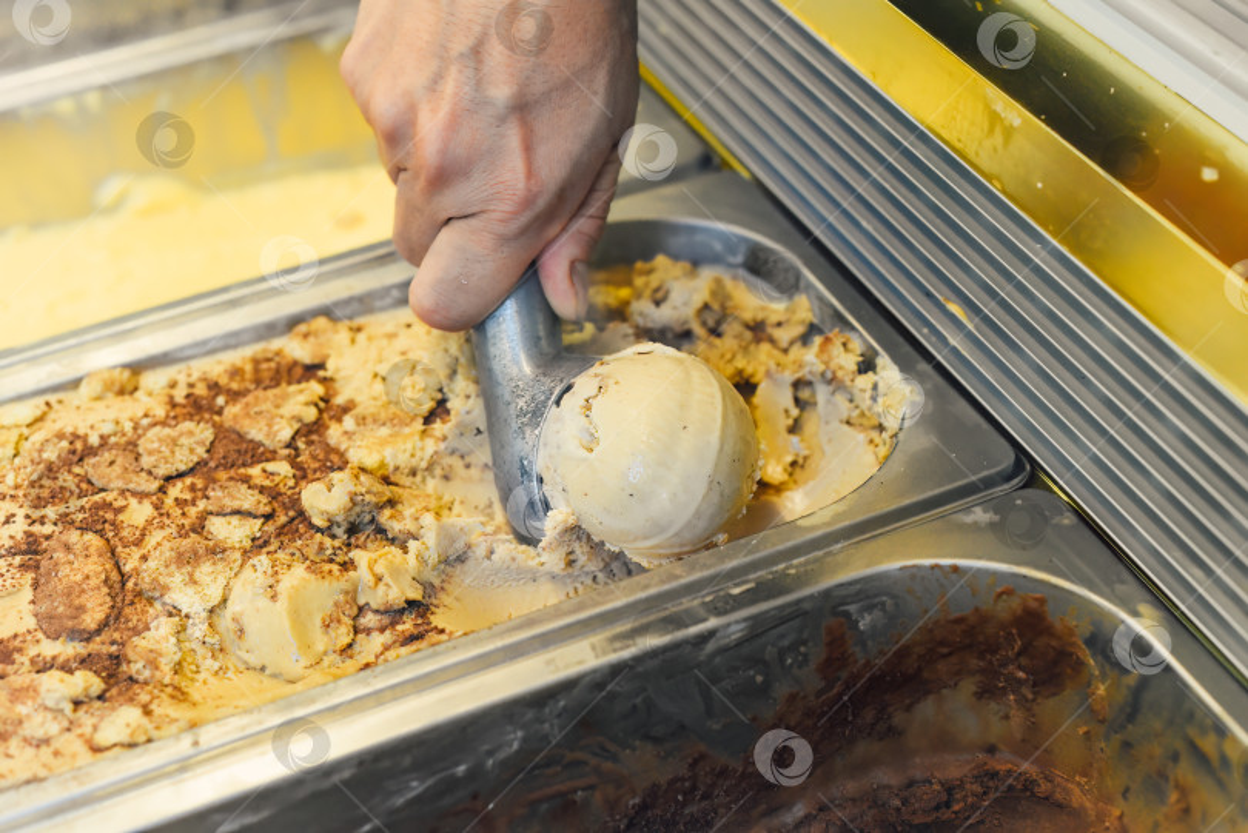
From where the picture was taken, the ball of ice cream at <650, 451> is about 349 mm away.
The span of the ball of ice cream at <650, 451> from edge to edge is 54 mm.
The camera sees the metal ice cream scoop at <523, 393> at a depth of 374 mm.
